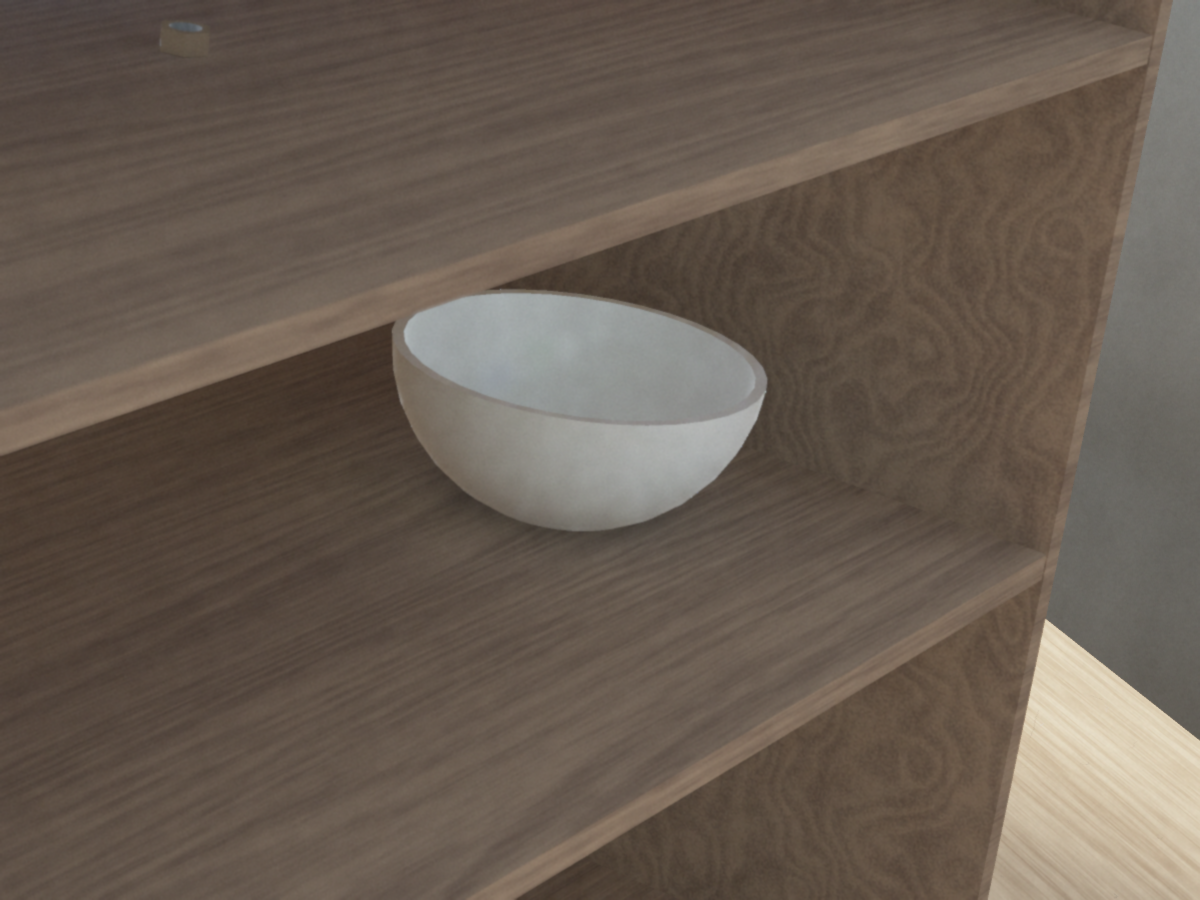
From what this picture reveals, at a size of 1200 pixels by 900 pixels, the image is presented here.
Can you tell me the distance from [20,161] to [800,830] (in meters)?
0.400

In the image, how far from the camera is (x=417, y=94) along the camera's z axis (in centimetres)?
68.2

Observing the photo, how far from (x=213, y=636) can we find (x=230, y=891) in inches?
4.53

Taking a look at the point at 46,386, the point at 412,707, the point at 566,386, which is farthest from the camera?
the point at 566,386

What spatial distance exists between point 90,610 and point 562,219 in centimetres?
19.6

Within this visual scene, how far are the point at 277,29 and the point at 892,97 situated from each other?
133mm

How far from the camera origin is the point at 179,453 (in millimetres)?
855

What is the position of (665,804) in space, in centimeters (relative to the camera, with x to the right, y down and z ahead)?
(1.4, 7.6, 72.5)

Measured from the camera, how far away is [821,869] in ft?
3.068

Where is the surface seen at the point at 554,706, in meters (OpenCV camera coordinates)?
(-0.010, 0.057, 0.748)

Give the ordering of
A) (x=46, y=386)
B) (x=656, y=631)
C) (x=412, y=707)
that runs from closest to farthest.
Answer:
(x=46, y=386)
(x=412, y=707)
(x=656, y=631)

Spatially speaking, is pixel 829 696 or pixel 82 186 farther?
pixel 829 696

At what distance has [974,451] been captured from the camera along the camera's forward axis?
0.878 meters

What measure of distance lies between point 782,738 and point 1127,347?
19.54 inches

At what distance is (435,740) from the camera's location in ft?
2.376

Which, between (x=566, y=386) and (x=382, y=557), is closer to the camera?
(x=382, y=557)

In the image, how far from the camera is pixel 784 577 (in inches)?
32.88

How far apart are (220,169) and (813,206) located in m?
0.299

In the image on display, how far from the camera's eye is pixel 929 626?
0.821 meters

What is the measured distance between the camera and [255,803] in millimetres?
686

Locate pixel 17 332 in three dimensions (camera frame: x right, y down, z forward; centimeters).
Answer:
(-9.0, -1.8, 52.3)

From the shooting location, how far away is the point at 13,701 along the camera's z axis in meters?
0.713
